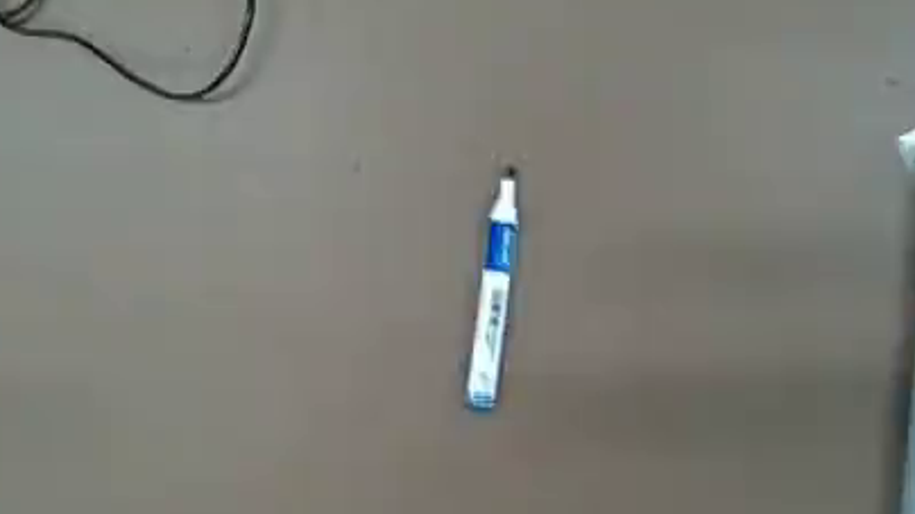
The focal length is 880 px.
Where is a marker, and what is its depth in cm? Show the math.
Pixel: (492, 309)
Edge pixels: (479, 409), (511, 169)
Size in the image = sqrt((511 - 479)^2 + (409 - 169)^2) = 242 px
Physical size ≈ 13.6 cm
Depth = focal length * physical size / size in the image = 880 * 13.6 / 242 = 49.5 cm
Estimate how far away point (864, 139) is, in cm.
48.6
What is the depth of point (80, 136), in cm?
49.2
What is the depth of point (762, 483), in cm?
51.0
